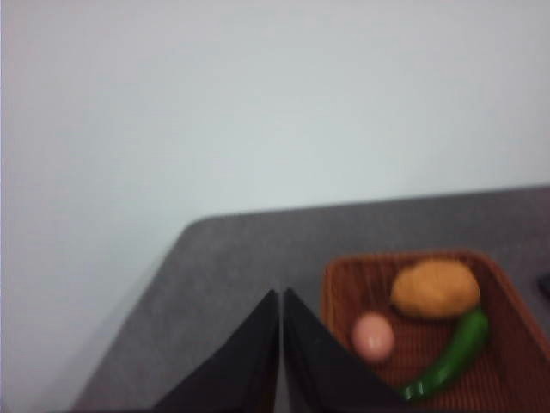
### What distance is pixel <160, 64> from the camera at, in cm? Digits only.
67.9

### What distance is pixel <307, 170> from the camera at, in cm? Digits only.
75.1

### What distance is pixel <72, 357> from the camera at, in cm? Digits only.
86.7

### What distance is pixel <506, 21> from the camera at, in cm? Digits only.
64.9

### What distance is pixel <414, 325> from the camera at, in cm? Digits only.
44.2

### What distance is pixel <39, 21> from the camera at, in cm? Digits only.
65.1

